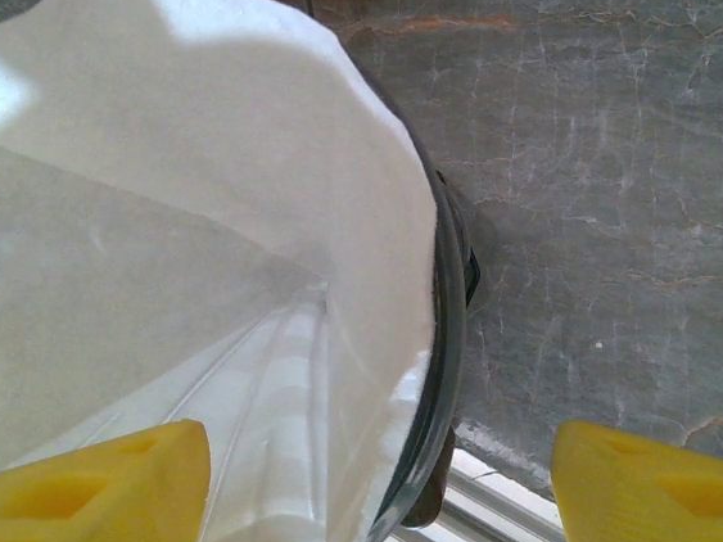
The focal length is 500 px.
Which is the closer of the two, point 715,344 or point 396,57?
point 715,344

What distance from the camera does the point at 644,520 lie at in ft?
0.206

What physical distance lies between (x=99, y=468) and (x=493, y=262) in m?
0.192

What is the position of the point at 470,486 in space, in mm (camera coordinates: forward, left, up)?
(241, -52, -103)

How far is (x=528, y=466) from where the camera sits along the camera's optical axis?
0.766 feet

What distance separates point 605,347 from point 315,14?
0.707 ft

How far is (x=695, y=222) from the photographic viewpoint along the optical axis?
0.209 metres

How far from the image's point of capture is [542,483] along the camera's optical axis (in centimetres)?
23.2

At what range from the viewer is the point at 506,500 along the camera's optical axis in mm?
236

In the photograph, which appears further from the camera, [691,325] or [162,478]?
[691,325]

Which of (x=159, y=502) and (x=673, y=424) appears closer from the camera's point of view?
(x=159, y=502)

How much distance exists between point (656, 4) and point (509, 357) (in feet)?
0.557

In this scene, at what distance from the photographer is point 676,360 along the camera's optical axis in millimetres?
214

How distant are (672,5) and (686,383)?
0.538 feet

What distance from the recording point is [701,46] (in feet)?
0.673

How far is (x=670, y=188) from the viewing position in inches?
8.32

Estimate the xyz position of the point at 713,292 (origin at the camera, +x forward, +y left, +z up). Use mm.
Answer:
(208, -151, -9)

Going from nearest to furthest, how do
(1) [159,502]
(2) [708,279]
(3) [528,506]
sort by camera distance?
1. (1) [159,502]
2. (2) [708,279]
3. (3) [528,506]

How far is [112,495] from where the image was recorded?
0.218 feet

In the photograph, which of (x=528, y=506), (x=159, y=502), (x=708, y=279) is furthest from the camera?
(x=528, y=506)

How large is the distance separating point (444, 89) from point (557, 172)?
0.218ft

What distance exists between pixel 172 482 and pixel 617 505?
0.218 ft

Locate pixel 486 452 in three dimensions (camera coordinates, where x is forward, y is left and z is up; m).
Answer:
(0.239, -0.059, -0.086)
